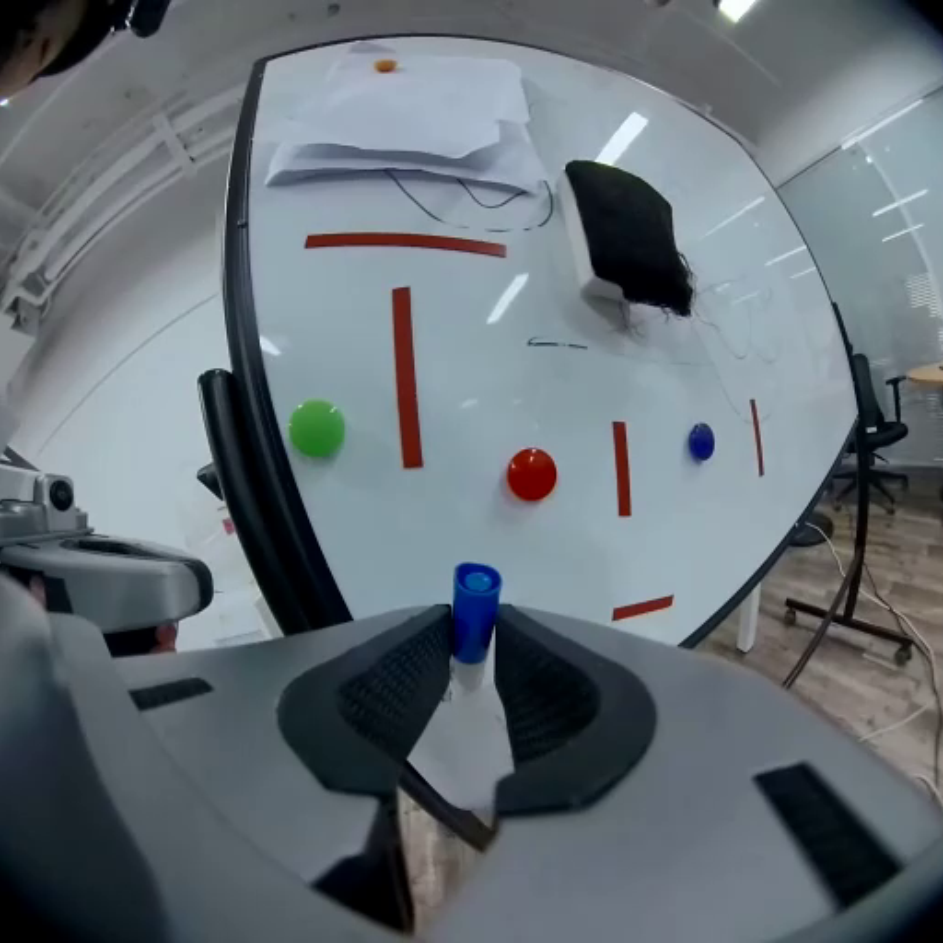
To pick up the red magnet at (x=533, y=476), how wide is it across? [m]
0.030 m.
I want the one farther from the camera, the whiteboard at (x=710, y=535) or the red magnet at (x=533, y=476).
The whiteboard.
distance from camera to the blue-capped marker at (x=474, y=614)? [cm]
10.0 cm.
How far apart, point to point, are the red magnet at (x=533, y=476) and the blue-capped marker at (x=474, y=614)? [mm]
83 mm.
